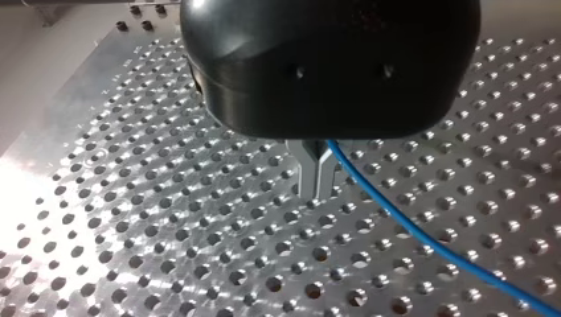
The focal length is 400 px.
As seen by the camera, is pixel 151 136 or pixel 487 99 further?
pixel 151 136

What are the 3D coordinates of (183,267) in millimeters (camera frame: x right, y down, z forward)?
(-55, 52, 218)

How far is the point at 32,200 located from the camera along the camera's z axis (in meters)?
0.27

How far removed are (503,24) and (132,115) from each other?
29.1 cm

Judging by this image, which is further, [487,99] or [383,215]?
[487,99]

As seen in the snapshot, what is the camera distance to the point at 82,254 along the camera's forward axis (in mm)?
235

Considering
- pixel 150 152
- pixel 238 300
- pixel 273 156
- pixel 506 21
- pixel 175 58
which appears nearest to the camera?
pixel 238 300

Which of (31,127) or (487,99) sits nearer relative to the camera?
(487,99)

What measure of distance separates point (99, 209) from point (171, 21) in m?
0.22

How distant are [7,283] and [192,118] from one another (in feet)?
0.50

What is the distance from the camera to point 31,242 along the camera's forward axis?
0.25 m

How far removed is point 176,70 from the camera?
0.34 meters

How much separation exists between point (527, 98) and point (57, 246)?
30.3cm

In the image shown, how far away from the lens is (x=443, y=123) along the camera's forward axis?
250 millimetres

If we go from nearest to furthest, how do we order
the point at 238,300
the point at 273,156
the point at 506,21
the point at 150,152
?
the point at 238,300 → the point at 273,156 → the point at 150,152 → the point at 506,21

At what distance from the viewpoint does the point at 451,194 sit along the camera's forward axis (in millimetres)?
219

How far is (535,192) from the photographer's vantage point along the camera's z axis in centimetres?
21.2

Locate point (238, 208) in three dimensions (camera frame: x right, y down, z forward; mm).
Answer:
(-27, 22, 238)

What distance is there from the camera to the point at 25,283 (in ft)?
0.75

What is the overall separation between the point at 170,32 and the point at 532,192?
326mm

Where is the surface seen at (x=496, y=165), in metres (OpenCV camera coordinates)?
(0.119, -0.003, 0.226)

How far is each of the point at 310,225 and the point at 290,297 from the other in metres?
0.04

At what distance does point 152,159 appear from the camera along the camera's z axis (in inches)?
10.88
